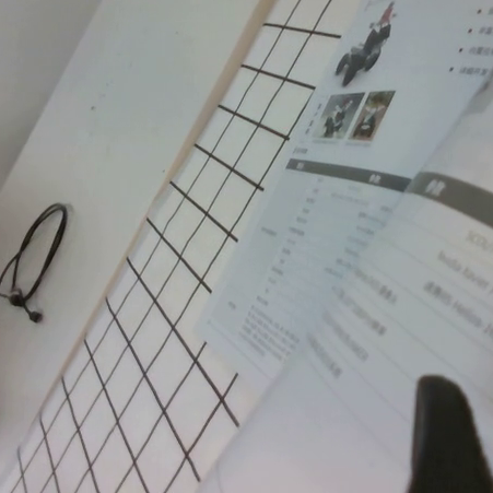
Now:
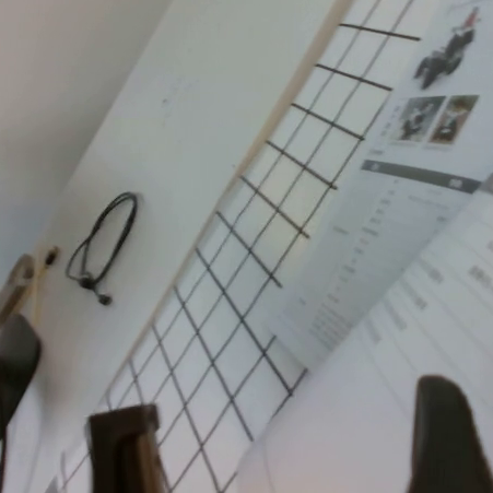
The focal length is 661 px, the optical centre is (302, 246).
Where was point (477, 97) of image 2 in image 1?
[393, 93]
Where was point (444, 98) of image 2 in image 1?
[363, 95]
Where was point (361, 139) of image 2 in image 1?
[286, 138]
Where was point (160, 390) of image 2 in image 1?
[92, 407]
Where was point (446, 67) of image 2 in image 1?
[365, 63]
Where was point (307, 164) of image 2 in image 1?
[235, 166]
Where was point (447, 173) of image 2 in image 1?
[369, 169]
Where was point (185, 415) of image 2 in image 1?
[117, 431]
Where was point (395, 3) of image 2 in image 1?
[316, 1]
